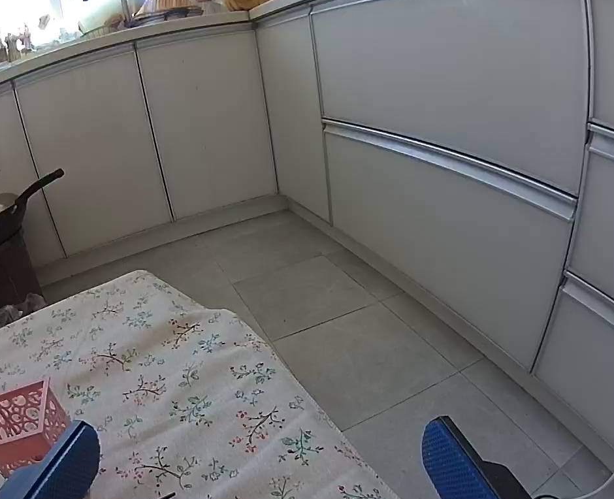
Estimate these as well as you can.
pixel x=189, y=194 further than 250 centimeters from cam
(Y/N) N
